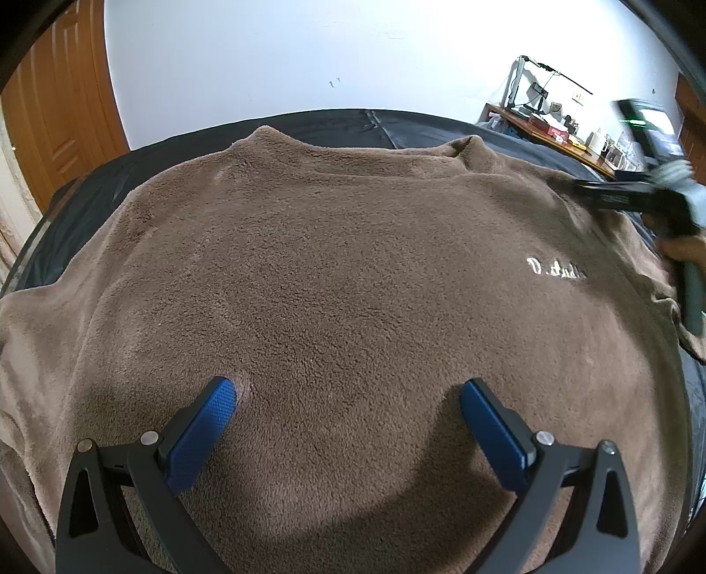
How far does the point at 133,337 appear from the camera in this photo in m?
0.114

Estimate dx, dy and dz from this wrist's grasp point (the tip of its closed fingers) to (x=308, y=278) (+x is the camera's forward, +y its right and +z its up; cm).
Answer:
(1.2, -2.1, 4.6)

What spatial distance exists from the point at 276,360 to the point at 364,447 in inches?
2.11

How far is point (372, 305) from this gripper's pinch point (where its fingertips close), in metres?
0.034

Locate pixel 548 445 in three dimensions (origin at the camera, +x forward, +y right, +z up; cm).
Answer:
(5.7, 6.2, -4.6)

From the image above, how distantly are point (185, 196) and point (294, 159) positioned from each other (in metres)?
0.094

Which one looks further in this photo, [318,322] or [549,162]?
[549,162]

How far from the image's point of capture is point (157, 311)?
0.124 metres

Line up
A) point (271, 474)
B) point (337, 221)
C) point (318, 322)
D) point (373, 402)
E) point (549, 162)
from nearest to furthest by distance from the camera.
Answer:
point (271, 474) < point (373, 402) < point (318, 322) < point (337, 221) < point (549, 162)

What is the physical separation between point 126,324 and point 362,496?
151 mm

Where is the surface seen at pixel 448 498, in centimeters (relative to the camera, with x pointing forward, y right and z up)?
(8.3, 4.1, -8.2)

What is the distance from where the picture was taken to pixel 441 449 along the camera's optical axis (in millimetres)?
96

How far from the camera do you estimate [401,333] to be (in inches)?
4.99

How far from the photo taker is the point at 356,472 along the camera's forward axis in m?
0.090

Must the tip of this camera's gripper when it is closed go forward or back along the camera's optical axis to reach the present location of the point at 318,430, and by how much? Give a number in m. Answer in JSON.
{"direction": "back", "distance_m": 0.031}

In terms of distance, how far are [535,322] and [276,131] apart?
0.790ft

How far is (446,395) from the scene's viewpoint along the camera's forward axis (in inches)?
4.32

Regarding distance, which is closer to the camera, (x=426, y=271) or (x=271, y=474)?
(x=271, y=474)

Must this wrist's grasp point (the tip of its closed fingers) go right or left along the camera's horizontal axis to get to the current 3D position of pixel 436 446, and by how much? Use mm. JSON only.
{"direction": "right", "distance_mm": 37}

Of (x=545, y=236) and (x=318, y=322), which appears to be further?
(x=545, y=236)

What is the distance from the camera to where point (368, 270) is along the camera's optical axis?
0.148 meters

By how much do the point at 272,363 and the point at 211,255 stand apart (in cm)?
8.2

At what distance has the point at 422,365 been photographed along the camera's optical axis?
4.64 inches

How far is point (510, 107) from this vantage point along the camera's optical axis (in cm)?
114.5

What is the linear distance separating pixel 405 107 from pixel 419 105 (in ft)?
0.289

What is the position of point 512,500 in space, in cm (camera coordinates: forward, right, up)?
(7.8, 7.4, -9.1)

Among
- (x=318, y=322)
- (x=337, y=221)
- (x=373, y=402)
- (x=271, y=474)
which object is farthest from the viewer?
(x=337, y=221)
